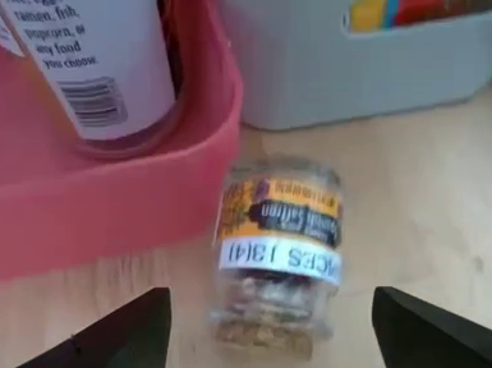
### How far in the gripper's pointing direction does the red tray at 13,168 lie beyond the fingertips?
0.067 meters.

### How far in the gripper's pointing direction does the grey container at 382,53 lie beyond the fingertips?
0.060 meters.

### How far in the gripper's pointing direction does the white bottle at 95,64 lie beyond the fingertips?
0.040 meters.

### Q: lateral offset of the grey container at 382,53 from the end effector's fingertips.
0.042 meters to the right.

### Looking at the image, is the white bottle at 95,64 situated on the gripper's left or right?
Left.

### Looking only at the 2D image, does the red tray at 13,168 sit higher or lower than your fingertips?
Higher.

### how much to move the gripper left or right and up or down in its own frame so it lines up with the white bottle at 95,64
0.052 meters to the left and 0.059 meters up.

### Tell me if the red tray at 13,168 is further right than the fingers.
No.

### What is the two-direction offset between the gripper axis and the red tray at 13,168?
0.098 meters to the left and 0.022 meters up.

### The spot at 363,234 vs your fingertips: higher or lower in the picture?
Higher.

